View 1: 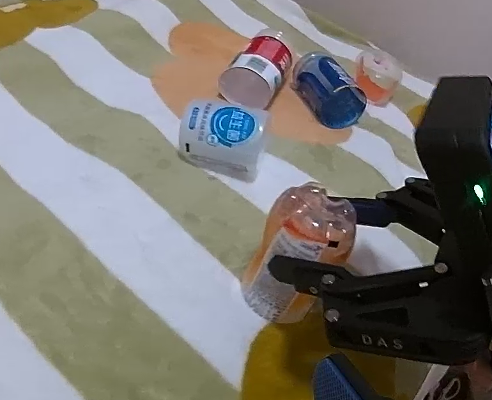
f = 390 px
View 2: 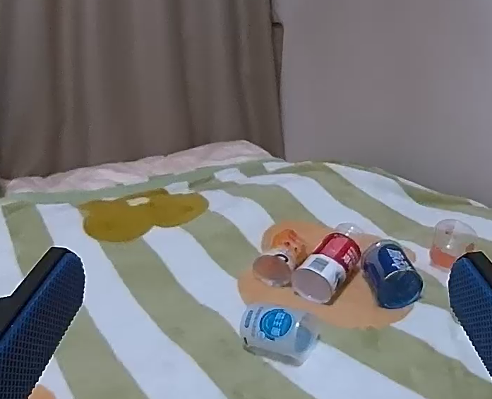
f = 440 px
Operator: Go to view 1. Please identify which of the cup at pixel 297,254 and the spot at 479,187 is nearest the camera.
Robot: The spot at 479,187.
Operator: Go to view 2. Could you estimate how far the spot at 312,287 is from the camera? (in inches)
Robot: Approx. 22.8 inches.
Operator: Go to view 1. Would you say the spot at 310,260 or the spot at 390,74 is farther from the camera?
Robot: The spot at 390,74.
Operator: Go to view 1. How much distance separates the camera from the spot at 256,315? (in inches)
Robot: Approx. 10.5 inches.
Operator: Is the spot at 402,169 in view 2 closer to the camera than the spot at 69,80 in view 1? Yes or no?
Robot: No.
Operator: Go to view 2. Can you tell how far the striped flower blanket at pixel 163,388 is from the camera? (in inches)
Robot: Approx. 17.1 inches.
